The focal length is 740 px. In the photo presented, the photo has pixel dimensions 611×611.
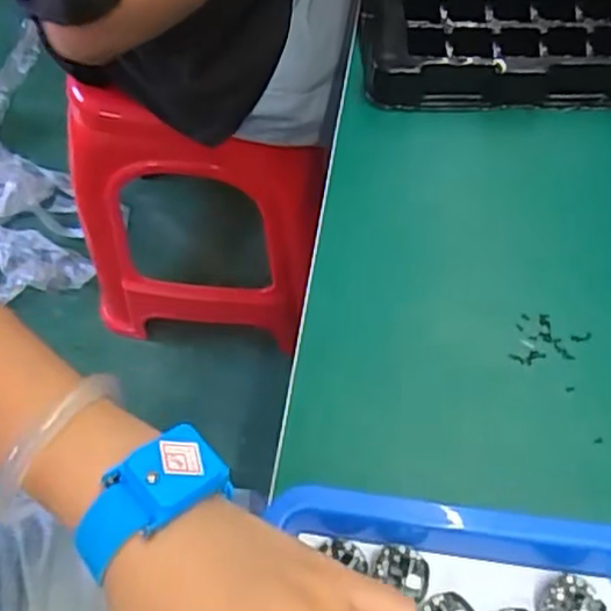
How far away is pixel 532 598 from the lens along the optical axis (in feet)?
1.12

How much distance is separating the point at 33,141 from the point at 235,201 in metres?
0.42

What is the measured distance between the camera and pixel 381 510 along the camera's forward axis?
34.8 centimetres

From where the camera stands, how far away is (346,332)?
0.41 m

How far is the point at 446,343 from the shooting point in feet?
1.34

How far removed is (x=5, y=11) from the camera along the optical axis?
1453mm

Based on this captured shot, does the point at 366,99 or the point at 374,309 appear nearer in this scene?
the point at 374,309

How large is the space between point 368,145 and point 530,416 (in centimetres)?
19.7

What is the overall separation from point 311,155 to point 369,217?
0.36 m

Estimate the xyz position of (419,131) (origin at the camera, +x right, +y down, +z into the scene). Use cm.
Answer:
(7.6, -11.6, 47.6)

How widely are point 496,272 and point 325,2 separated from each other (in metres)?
0.38

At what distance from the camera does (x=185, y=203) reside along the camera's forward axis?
4.076 ft

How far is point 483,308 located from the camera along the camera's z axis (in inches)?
16.41

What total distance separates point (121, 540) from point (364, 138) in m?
0.29

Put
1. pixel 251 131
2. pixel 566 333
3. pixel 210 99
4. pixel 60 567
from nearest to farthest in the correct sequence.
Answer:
1. pixel 566 333
2. pixel 60 567
3. pixel 210 99
4. pixel 251 131

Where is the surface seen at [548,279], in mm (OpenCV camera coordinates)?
(139, -16, 419)

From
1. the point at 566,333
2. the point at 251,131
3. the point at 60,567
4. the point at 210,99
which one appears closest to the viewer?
the point at 566,333

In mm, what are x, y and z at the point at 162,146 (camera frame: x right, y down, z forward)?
(-162, -181, 826)

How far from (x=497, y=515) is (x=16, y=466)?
8.02 inches

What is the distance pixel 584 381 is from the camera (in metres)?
0.39

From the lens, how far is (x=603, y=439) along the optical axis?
0.38m

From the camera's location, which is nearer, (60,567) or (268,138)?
(60,567)

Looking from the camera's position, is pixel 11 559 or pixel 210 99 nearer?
pixel 11 559
